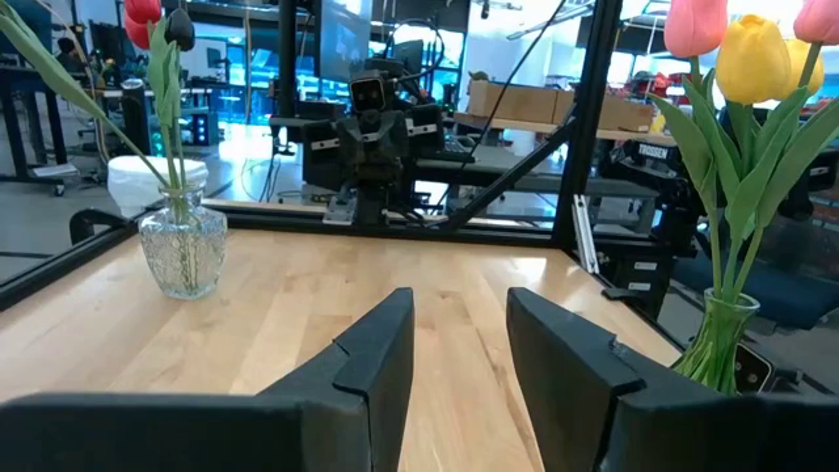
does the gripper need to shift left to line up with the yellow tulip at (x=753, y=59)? No
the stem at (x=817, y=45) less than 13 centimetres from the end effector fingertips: No
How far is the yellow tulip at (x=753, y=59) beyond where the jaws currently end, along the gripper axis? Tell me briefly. About 15 centimetres, forward only.
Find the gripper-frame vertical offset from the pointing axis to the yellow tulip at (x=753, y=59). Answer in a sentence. It's 7 centimetres up in the gripper's frame.
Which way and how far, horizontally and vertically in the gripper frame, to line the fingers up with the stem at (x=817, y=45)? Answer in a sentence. It's 21 centimetres right and 8 centimetres up.
